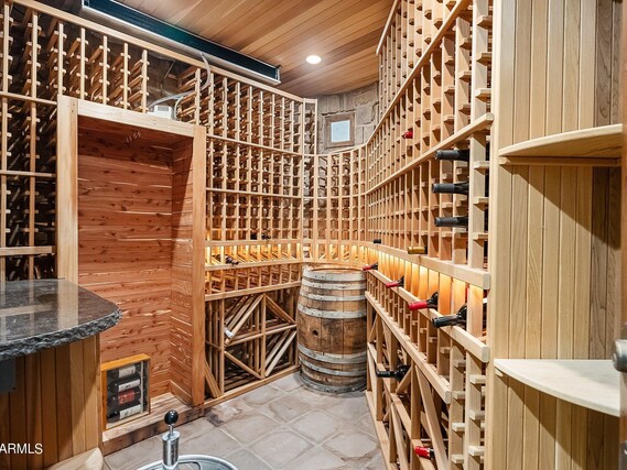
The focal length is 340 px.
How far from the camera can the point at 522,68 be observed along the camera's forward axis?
3.15 ft

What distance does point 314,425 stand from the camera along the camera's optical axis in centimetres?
256

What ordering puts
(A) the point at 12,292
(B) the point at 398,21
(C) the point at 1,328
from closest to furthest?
1. (C) the point at 1,328
2. (A) the point at 12,292
3. (B) the point at 398,21

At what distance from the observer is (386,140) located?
7.99 feet

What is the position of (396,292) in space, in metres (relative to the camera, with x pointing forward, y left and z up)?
(2.07, -0.51, -0.35)

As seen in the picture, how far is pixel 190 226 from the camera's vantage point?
9.11ft

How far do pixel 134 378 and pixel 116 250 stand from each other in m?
1.01

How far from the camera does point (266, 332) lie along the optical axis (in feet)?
11.1

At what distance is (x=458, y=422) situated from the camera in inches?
48.0

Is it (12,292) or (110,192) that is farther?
(110,192)

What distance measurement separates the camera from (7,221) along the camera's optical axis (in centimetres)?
216

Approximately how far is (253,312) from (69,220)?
1.91m

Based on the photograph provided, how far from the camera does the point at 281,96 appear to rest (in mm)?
3495

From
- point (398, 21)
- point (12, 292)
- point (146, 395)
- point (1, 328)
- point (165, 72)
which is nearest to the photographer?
point (1, 328)

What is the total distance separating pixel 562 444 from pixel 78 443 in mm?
1588

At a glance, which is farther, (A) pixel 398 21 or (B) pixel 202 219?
(B) pixel 202 219

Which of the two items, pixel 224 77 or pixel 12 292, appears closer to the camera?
pixel 12 292

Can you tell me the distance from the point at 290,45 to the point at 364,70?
894mm

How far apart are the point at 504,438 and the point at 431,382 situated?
437mm

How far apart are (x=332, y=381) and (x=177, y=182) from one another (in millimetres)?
2221

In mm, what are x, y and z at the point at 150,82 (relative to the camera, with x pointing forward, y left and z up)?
(3057, 1475, 1386)

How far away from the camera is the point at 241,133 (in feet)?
10.7

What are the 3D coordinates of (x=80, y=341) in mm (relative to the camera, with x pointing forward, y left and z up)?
(1244, 854, -392)
